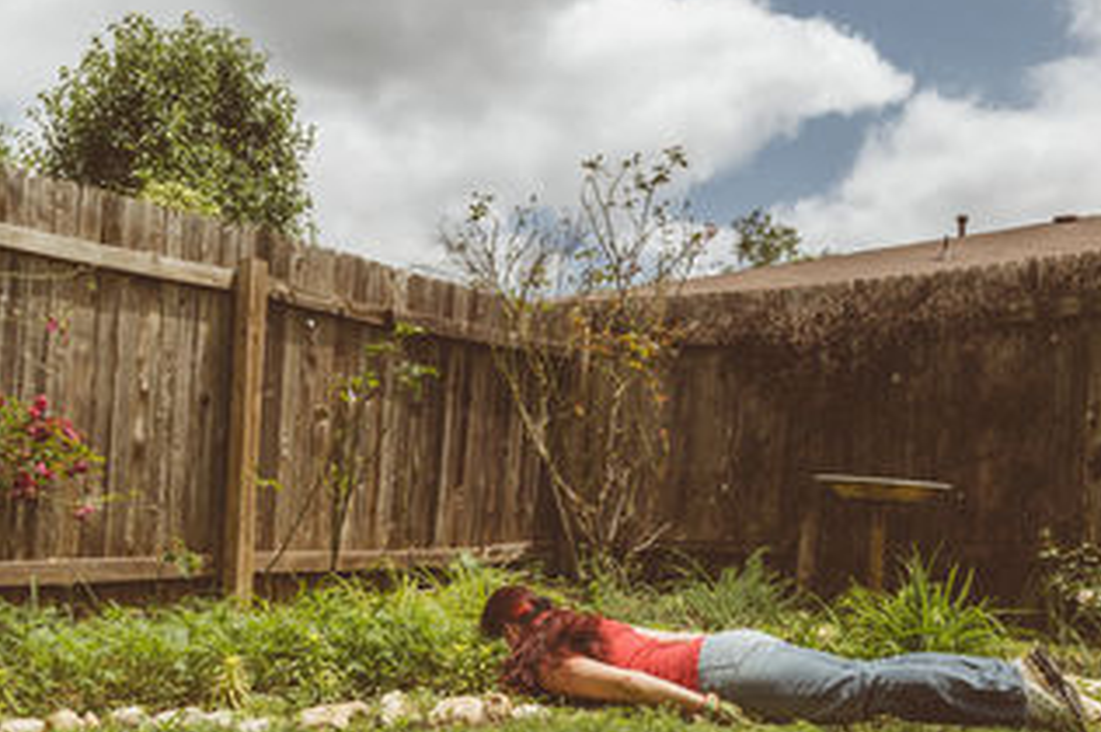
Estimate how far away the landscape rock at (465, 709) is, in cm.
363.1
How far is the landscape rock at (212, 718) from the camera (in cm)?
349.6
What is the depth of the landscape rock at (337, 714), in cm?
348.8
